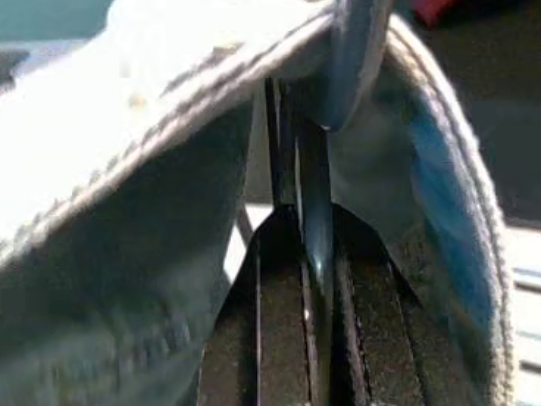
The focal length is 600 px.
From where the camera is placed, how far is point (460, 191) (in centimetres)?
8.6

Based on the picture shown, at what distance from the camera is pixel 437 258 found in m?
0.102

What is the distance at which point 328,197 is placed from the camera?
0.283 feet

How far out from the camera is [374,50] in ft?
0.215

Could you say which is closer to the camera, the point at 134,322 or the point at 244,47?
the point at 244,47

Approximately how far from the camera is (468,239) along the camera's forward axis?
9.0cm

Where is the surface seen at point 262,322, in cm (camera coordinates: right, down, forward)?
(-0.1, 1.4, 7.3)

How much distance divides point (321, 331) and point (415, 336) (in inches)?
0.46

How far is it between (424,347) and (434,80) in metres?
0.034

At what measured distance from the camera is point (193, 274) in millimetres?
131

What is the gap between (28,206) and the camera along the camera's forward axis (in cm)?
7.0

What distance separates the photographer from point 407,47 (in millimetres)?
74

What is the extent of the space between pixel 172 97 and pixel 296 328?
3.1 centimetres

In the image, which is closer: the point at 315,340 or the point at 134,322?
the point at 315,340

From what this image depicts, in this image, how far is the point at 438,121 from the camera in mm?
80

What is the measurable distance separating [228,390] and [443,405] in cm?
2.3

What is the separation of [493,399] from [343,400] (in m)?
0.033

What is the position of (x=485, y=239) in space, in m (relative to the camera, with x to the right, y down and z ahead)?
(0.031, 0.005, 0.088)

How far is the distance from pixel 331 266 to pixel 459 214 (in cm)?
2.2

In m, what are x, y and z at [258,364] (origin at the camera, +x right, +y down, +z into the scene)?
(-0.001, 0.018, 0.071)
